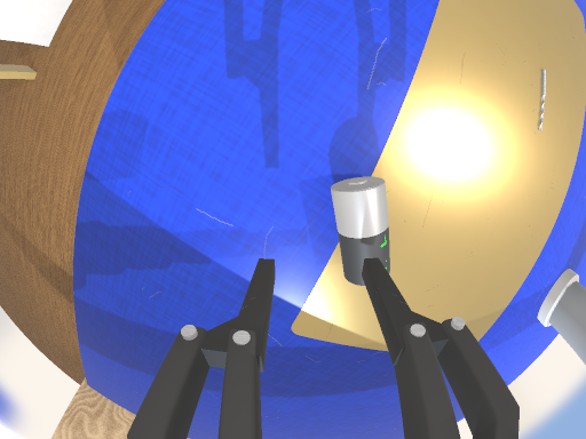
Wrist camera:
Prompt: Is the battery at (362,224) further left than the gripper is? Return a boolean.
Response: false

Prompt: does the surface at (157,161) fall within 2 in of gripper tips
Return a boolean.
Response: false

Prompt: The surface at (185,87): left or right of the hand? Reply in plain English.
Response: Aligning the TCP with the surface at (185,87) requires a shift to the left.

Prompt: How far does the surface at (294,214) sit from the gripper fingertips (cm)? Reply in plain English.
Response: From the end effector fingertips to the surface at (294,214) it is 3.8 cm.

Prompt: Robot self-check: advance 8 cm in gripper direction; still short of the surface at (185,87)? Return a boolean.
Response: false

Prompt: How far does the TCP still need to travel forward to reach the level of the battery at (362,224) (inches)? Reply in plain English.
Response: In the gripper's forward direction, the gap from the tips to the battery at (362,224) measures 0.4 in.

